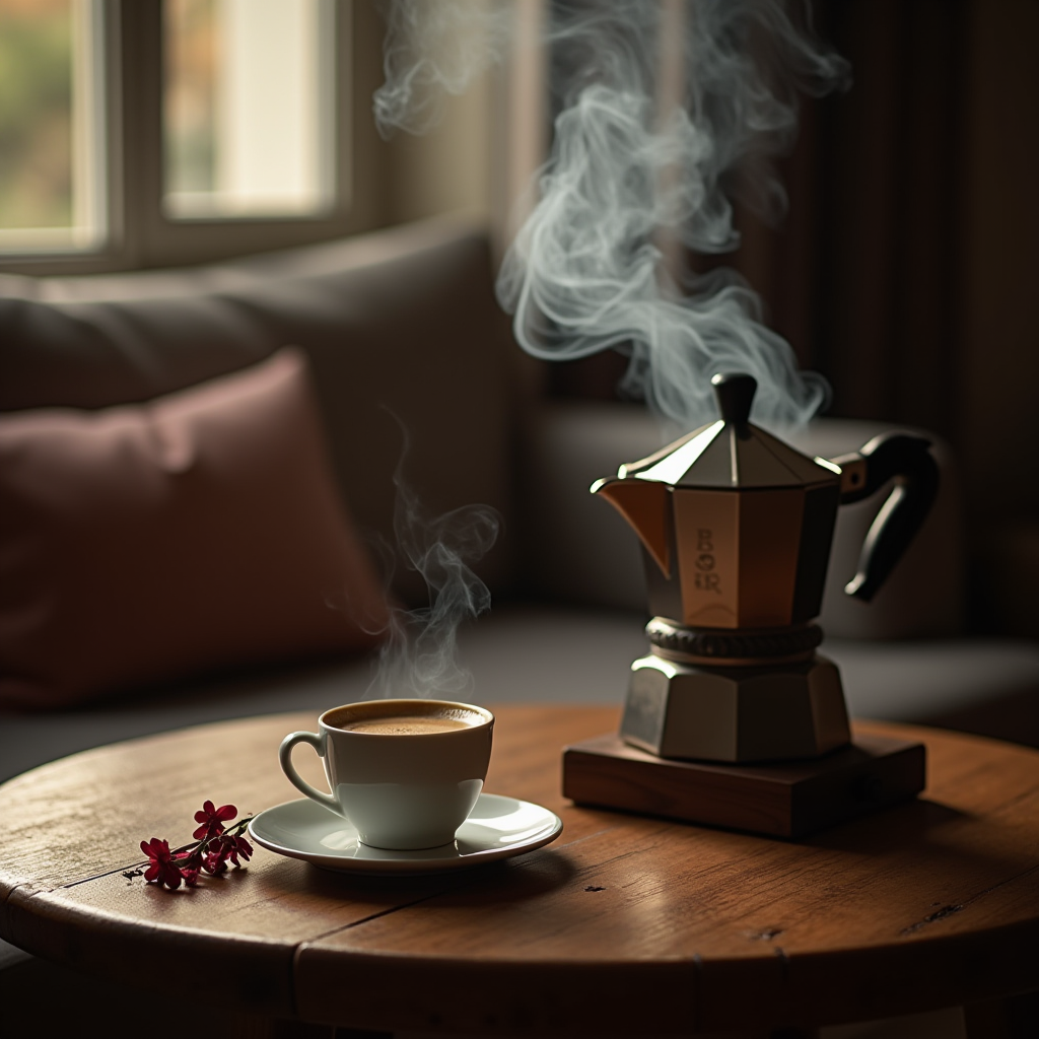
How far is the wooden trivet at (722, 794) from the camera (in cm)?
126.6
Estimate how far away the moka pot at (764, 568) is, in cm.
128.6
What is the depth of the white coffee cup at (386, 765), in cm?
115.8
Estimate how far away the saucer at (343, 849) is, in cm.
118.7
